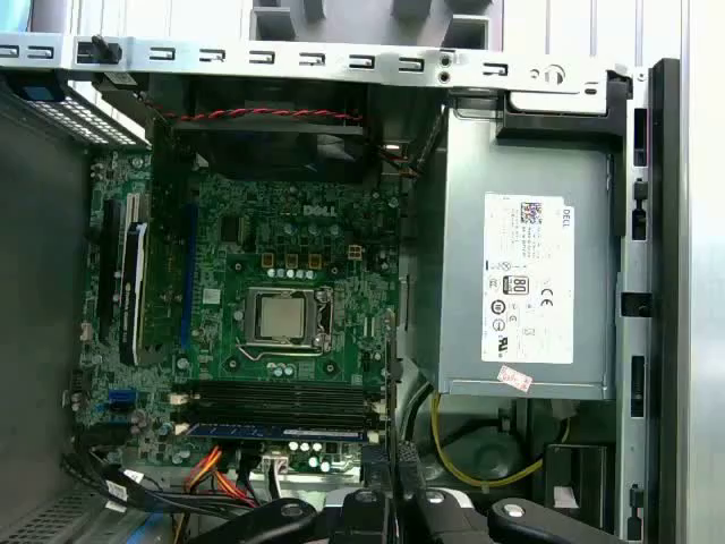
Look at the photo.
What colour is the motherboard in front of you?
Green

Which one is closer to the lens, point (376, 523) or point (455, 314), in this image? Return JSON.
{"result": "point (376, 523)"}

How far is the grey power supply seen at (527, 273) from where the picture was taken (centimetres)? Roughly is fine. Return JSON.
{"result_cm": 21}

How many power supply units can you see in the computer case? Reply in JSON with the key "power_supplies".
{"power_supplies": 1}

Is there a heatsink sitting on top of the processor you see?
No, the top of the processor is uncovered.

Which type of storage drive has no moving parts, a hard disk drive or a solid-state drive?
A solid-state drive

Between the processor socket seen at (280, 316) and point (673, 322), which is further from where the shot was taken? Return JSON.
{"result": "processor socket seen at (280, 316)"}

